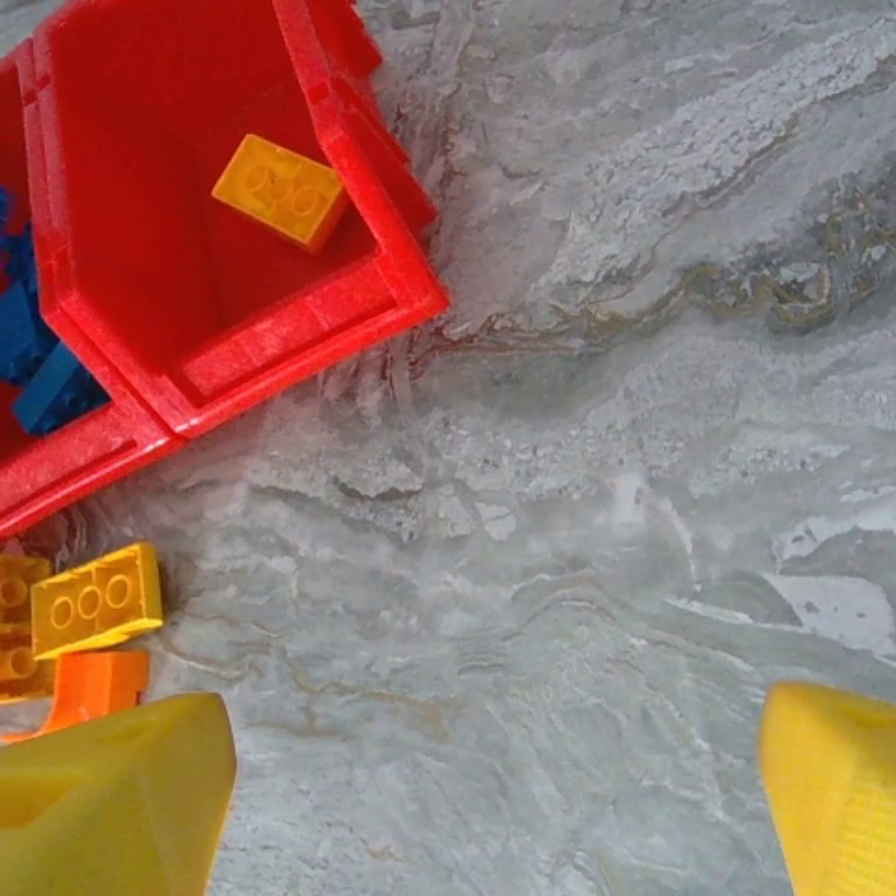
Q: In a right-to-left scan of the image, is the orange lego at (98, 686) met after or before the midpoint?
A: after
Q: To drop the yellow rectangular plastic lego brick at (105, 602) out of the shot soonest, which way should the camera pan, left or right?
A: right
Q: Taking x to grow rightward, would the offset dx = x_centre - x_object for the orange lego at (98, 686) be positive or negative?
A: positive
